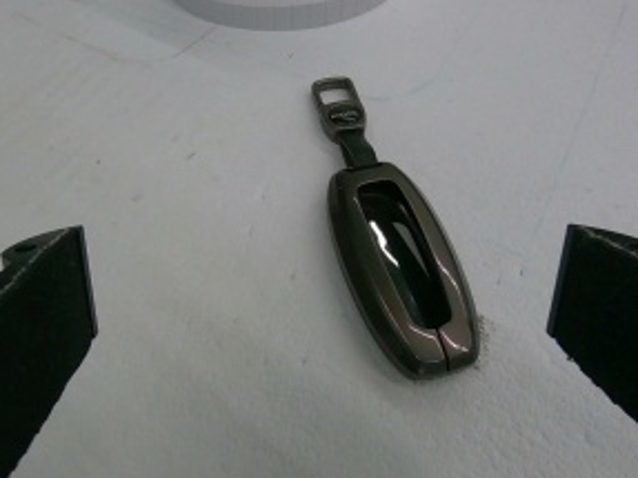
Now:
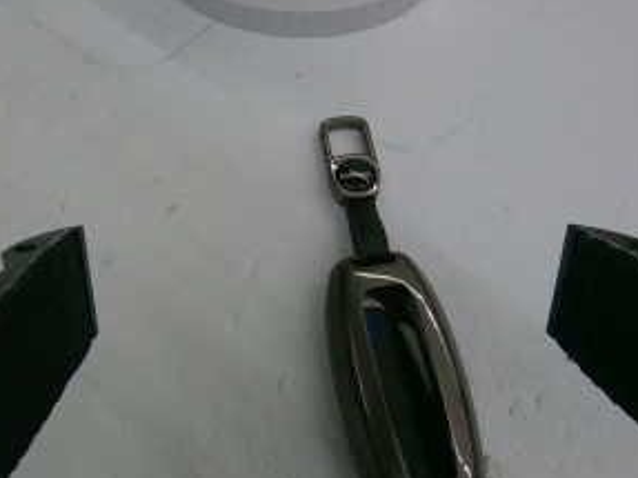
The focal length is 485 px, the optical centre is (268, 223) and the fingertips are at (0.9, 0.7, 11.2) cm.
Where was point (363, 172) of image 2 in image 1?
[351, 111]
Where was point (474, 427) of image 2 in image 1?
[468, 294]
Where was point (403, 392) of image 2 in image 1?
[400, 264]
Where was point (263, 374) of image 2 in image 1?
[277, 269]
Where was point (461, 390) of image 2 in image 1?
[450, 254]
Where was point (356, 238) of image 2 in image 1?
[349, 156]
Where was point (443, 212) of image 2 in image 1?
[423, 140]
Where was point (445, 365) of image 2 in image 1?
[436, 237]
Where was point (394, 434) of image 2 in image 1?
[394, 287]
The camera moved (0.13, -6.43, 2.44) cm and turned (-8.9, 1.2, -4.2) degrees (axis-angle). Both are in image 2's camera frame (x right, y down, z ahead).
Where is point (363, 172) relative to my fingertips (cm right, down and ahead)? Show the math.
Same point in image 1: (351, 111)
Lens distortion: small
Without the rotation = (351, 111) rotated by (8.9, -1.2, 4.2) degrees = (356, 35)
Parallax in y = 35 - 172 = -137 px
Pixels from centre = 35 - 223 = -188 px
Depth = (focal length * move down - pixels from centre * move ahead) / parallax = (485 * (-6.43) - (-188) * 2.44) / (-137) = (-3118.55 - (-458.72)) / (-137) = -2659.83 / (-137) = 19.4 cm
Right of the camera = (x - centre x) * depth / focal length = (363 - 268) * 19.4 / 485 = 3.8 cm
Down from the camera = (y - centre y) * depth / focal length = (172 - 223) * 19.4 / 485 = -2.0 cm
Offset = (right, down, depth) - fingertips = (3.8, -2.0, 19.4) - (0.9, 0.7, 11.2) = (2.9, -2.7, 8.2) cm
Would the fingertips close on that exact spot? no
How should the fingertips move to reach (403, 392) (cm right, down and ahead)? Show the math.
Same point in image 1: (400, 264)
Lens distortion: small
Without the rotation = (400, 264) rotated by (8.9, -1.2, 4.2) degrees = (388, 198)
Parallax in y = 198 - 392 = -194 px
Pixels from centre = 198 - 223 = -25 px
Depth = (focal length * move down - pixels from centre * move ahead) / parallax = (485 * (-6.43) - (-25) * 2.44) / (-194) = (-3118.55 - (-61)) / (-194) = -3057.55 / (-194) = 15.8 cm
Right of the camera = (x - centre x) * depth / focal length = (403 - 268) * 15.8 / 485 = 4.4 cm
Down from the camera = (y - centre y) * depth / focal length = (392 - 223) * 15.8 / 485 = 5.5 cm
Offset = (right, down, depth) - fingertips = (4.4, 5.5, 15.8) - (0.9, 0.7, 11.2) = (3.5, 4.8, 4.6) cm
Would the fingertips close on that exact spot? no
